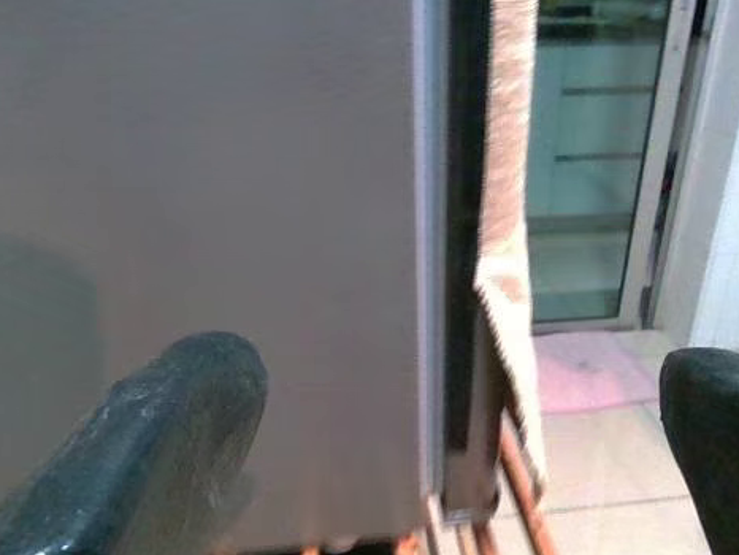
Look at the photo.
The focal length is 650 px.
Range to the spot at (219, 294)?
roughly 0.219 m
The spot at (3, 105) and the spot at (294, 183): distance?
roughly 0.083 m
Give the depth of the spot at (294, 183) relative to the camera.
roughly 0.206 m
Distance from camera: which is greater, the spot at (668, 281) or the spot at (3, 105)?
the spot at (668, 281)
